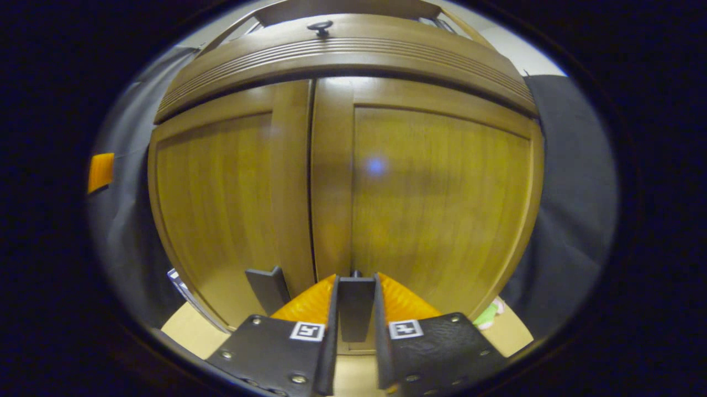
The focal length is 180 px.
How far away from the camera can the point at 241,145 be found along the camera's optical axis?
4.45 inches

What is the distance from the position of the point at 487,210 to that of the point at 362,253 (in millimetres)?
124

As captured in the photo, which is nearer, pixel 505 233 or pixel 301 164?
pixel 301 164

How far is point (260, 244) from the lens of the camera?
0.137 metres

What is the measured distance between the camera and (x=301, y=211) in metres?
0.127

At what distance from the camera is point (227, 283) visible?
0.508 feet

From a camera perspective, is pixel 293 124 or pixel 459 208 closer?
pixel 293 124

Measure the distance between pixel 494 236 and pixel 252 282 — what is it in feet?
0.807

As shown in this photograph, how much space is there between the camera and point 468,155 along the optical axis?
0.377 feet

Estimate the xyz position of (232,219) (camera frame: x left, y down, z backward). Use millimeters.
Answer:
(110, 17, -131)

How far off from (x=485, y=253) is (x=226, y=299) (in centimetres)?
34.0

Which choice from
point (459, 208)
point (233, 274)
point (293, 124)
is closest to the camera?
point (293, 124)

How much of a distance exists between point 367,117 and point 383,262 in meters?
0.130

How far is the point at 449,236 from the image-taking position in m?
0.136

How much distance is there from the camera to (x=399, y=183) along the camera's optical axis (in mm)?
123

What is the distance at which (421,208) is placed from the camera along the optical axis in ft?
0.420

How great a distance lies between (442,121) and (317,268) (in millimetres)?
170

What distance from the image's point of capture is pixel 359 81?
0.325 feet

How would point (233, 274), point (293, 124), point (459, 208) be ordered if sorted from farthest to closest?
point (233, 274)
point (459, 208)
point (293, 124)

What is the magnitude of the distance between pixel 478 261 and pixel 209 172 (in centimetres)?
28.8

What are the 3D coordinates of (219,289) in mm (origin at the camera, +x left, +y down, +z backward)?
(187, 137, -161)

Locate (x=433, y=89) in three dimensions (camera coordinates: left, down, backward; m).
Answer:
(-0.061, -0.099, -0.098)
